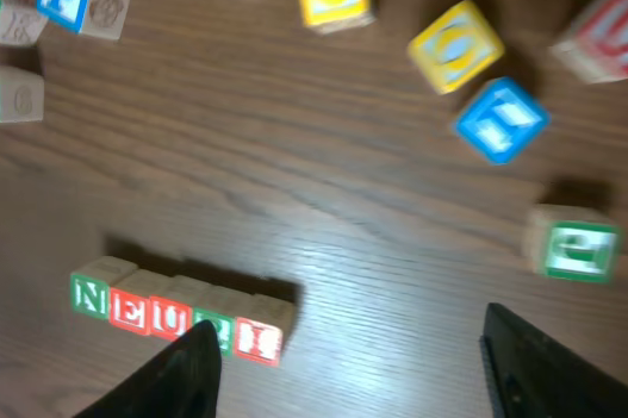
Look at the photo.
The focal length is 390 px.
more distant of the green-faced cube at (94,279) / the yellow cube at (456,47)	The green-faced cube
